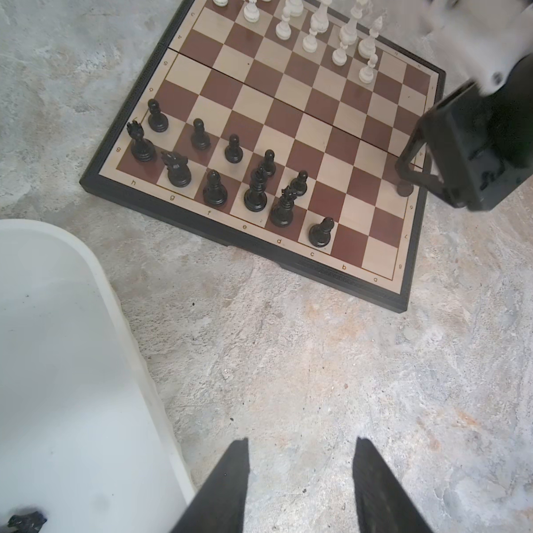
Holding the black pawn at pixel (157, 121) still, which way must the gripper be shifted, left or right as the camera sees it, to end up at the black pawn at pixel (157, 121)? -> Left
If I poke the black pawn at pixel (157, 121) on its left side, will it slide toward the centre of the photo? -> Yes
